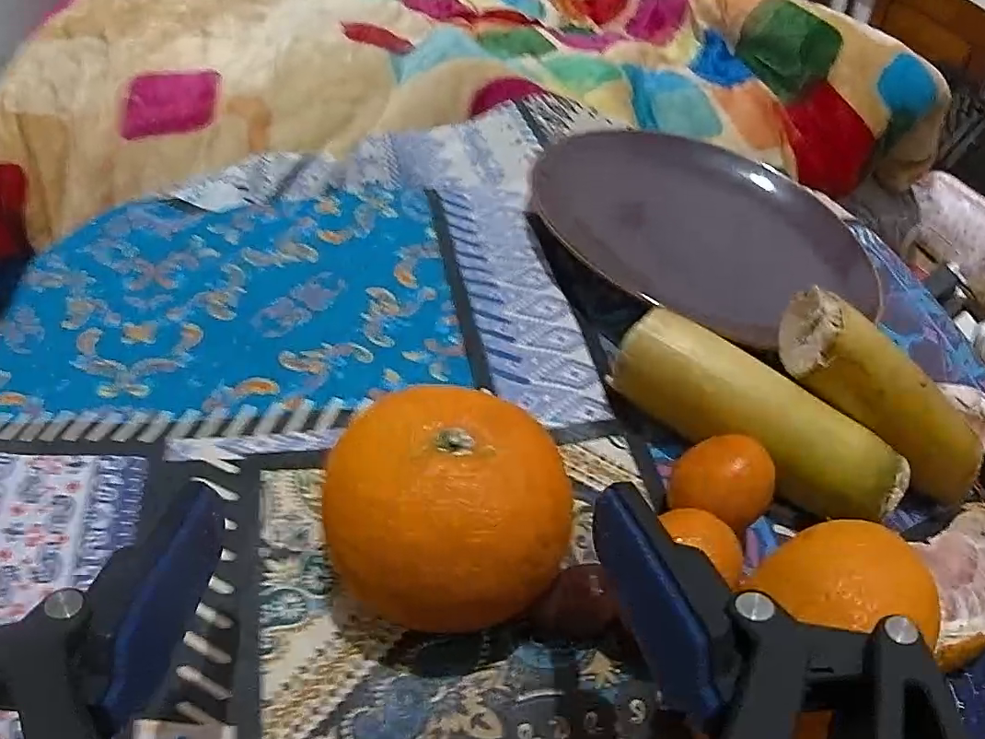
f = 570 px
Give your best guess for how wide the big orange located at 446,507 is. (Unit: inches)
2.3 in
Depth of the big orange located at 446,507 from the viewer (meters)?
0.114 m
